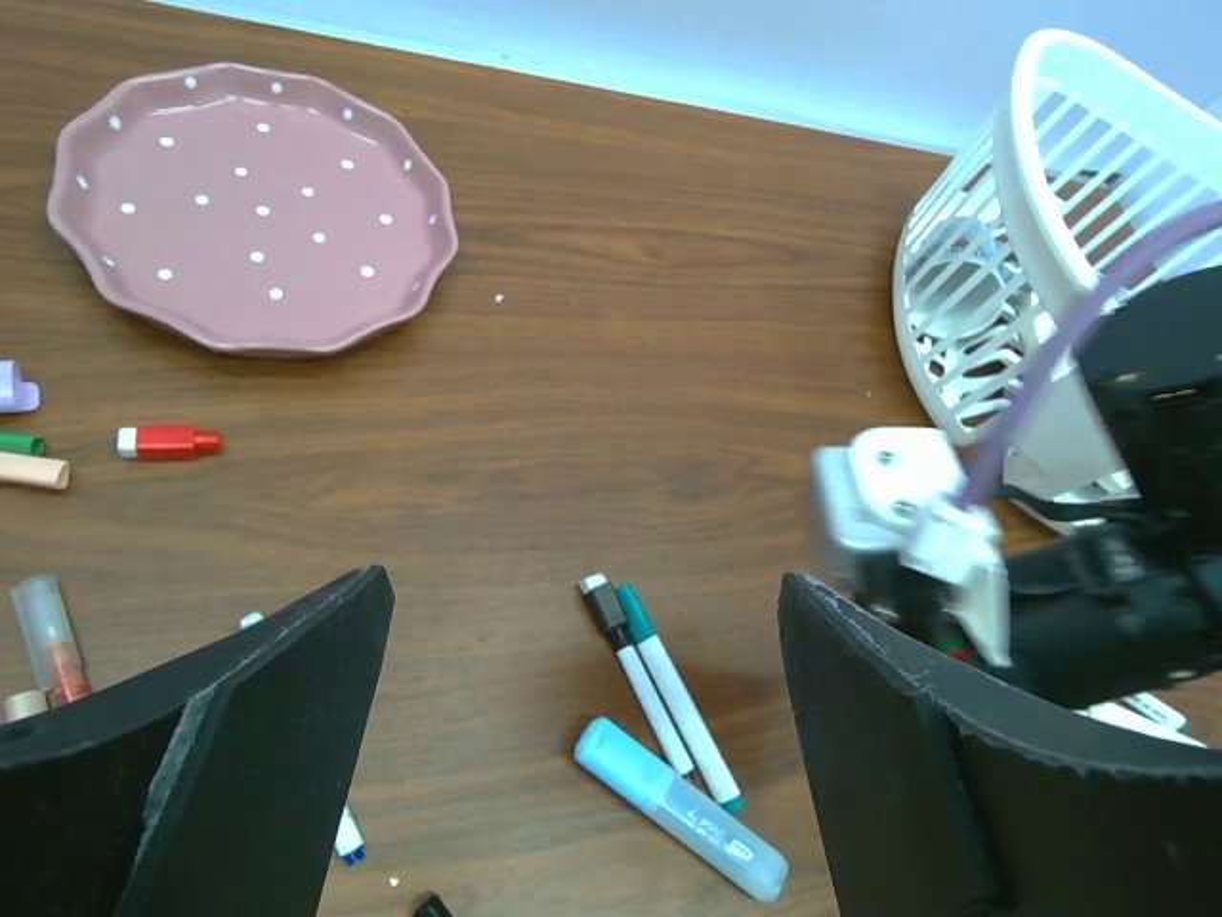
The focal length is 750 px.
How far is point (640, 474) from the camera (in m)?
0.431
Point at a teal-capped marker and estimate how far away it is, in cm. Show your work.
Location: (697, 740)
Opposite edges: (620, 588), (734, 810)
Apparent size = √((734 − 620)² + (810 − 588)²) = 250 px
Real size ≈ 12.1 cm
Depth = focal length × real size ÷ apparent size = 750 × 12.1 ÷ 250 = 36.3 cm
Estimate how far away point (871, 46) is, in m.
0.625
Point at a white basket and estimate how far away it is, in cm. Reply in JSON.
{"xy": [1093, 153], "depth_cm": 58.5}
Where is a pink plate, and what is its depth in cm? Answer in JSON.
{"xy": [249, 209], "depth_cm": 40.3}
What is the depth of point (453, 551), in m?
0.372
